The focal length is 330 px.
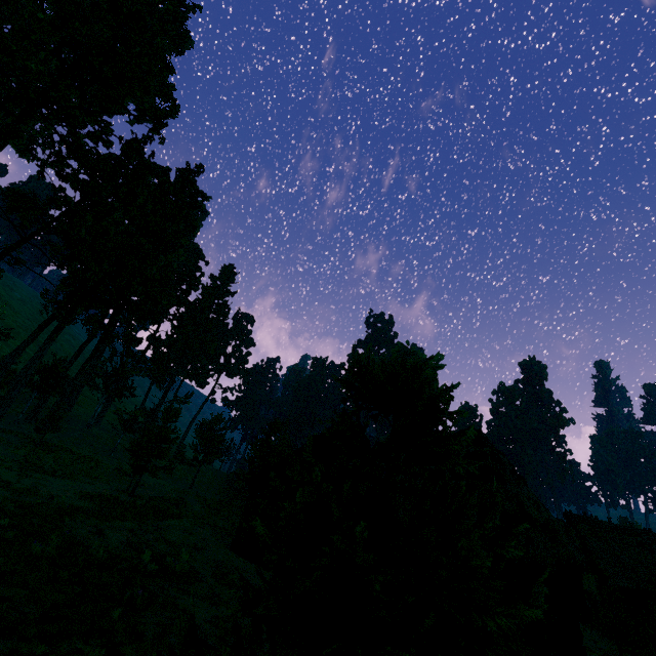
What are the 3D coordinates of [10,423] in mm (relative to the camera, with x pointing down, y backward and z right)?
(9131, -31250, -30225)

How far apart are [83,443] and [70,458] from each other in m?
6.78

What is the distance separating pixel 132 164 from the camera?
1088 inches

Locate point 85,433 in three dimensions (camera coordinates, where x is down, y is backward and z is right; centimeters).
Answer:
(1186, -3703, -2737)

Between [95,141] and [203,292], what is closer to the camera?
[95,141]

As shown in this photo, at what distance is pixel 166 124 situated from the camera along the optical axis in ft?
86.3

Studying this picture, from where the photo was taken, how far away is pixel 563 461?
79938 mm

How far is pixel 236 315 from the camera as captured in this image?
71812 mm

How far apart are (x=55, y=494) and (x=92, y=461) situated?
20.1m

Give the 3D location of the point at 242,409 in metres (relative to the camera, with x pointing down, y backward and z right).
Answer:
(17.83, -71.75, -18.72)

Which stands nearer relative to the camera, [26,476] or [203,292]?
[26,476]

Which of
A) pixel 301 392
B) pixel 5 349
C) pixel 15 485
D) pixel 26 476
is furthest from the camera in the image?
pixel 301 392

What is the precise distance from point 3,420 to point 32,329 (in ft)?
144

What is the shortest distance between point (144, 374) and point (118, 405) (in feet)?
62.0

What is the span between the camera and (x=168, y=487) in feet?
104

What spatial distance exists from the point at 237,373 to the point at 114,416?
21.5 meters

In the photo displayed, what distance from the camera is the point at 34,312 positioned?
73938 mm

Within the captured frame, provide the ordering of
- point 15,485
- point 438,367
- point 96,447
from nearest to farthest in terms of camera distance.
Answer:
1. point 438,367
2. point 15,485
3. point 96,447

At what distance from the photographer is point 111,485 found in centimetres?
2583

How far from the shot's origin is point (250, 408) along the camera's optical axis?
73812mm

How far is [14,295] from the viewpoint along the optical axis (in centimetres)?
7275

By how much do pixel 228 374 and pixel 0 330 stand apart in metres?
34.3

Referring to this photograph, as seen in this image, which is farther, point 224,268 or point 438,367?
point 224,268
